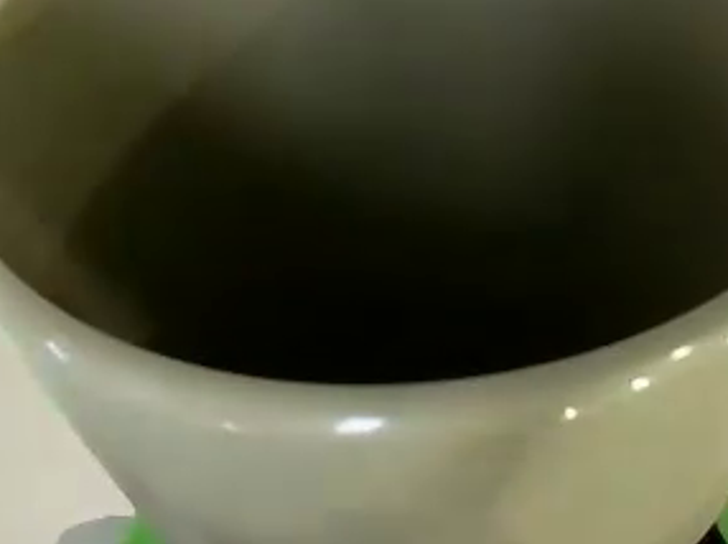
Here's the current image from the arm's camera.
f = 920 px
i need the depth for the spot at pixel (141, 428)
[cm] ~6.4 cm
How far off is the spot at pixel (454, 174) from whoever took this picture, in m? ~0.133 m
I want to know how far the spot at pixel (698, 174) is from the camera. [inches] ~4.3 in
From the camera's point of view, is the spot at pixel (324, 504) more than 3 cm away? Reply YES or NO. YES
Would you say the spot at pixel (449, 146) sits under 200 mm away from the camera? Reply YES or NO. YES
